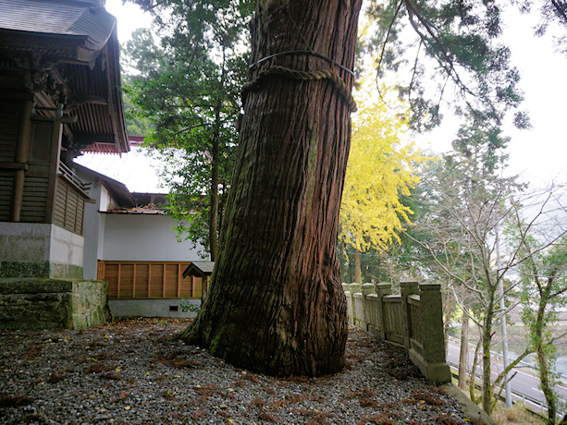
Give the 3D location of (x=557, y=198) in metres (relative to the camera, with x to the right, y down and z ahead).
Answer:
(6.33, -0.33, 8.11)

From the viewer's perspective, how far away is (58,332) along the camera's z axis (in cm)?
508

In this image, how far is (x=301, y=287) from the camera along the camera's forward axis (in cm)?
358

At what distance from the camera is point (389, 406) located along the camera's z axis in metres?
2.93

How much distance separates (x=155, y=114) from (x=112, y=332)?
228 inches

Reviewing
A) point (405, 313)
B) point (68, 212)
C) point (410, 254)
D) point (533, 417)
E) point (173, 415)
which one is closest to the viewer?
point (173, 415)

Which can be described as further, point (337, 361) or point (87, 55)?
point (87, 55)

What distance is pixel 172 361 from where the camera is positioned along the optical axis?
10.6 feet

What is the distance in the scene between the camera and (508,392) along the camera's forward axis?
1314 centimetres

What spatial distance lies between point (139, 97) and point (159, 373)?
7352mm

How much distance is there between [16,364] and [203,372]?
63.6 inches

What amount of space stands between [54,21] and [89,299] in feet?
15.8

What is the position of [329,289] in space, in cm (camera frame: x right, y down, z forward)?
(49, 81, 376)

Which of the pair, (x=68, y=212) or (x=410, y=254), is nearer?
(x=68, y=212)

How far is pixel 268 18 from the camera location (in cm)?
410

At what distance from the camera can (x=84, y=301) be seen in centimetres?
635

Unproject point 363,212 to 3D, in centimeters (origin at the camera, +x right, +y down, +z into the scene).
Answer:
(309, -2, 1369)

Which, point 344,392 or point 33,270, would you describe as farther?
point 33,270

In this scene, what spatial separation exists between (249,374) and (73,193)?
648 cm

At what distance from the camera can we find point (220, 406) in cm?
247

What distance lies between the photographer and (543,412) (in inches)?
531

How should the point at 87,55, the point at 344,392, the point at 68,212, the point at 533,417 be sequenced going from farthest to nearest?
the point at 533,417
the point at 68,212
the point at 87,55
the point at 344,392

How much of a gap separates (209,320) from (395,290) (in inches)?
179
